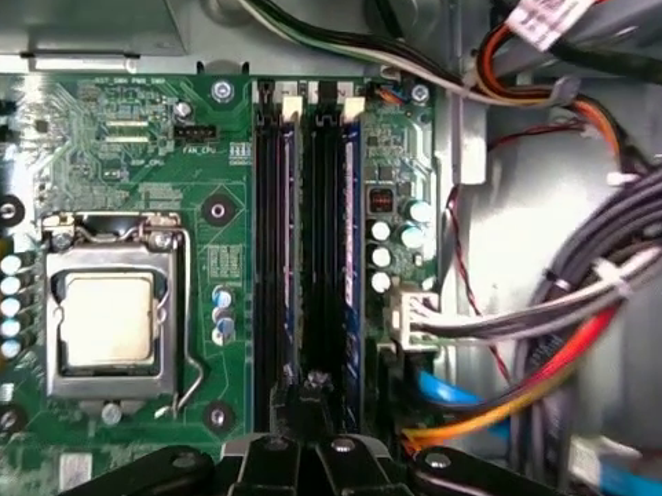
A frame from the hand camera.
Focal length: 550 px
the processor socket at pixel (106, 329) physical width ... 0.03 m
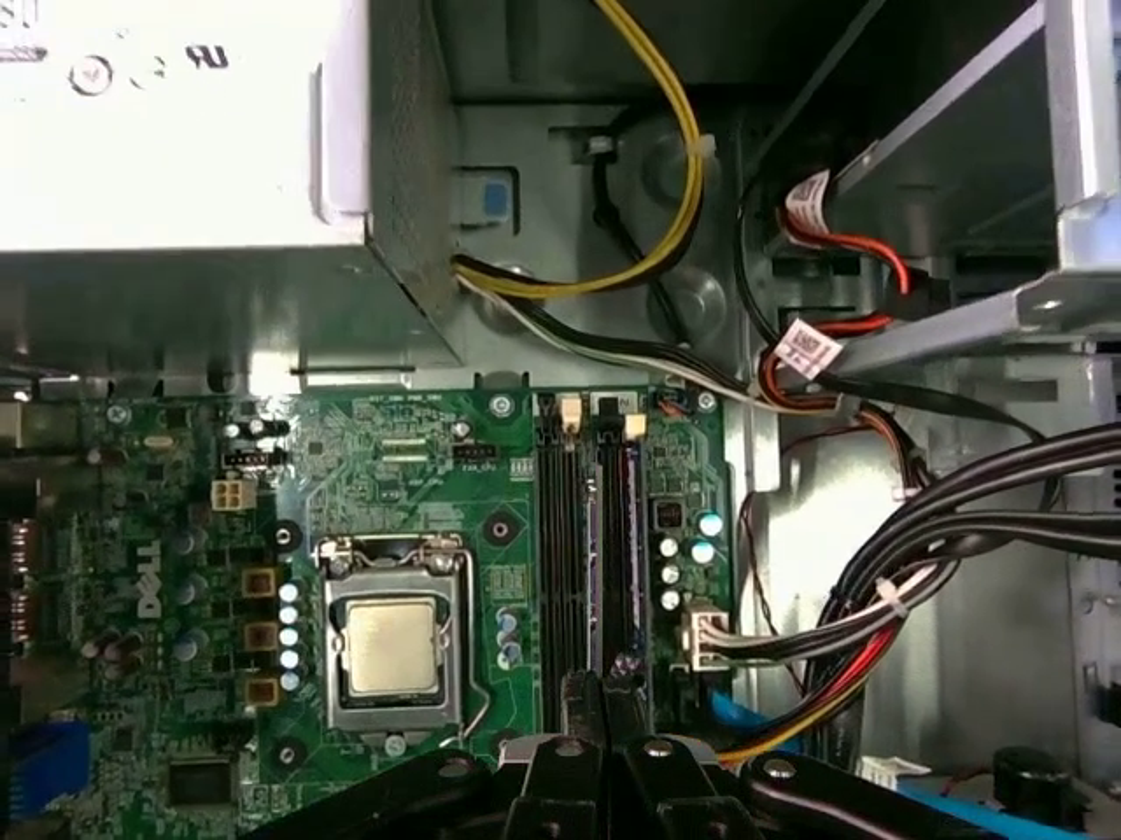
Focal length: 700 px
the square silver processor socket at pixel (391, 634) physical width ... 0.03 m
